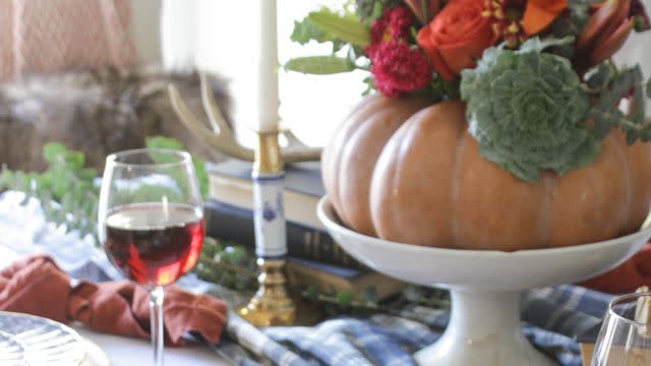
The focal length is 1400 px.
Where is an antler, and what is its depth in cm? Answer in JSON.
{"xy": [225, 131], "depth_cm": 151.9}
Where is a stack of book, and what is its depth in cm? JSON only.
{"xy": [299, 227], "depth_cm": 146.0}
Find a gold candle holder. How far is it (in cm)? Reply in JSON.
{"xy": [268, 172], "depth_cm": 138.4}
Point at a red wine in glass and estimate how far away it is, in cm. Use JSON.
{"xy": [154, 240], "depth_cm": 120.6}
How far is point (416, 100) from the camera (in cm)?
123.0
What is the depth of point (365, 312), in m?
1.389
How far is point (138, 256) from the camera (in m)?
1.204
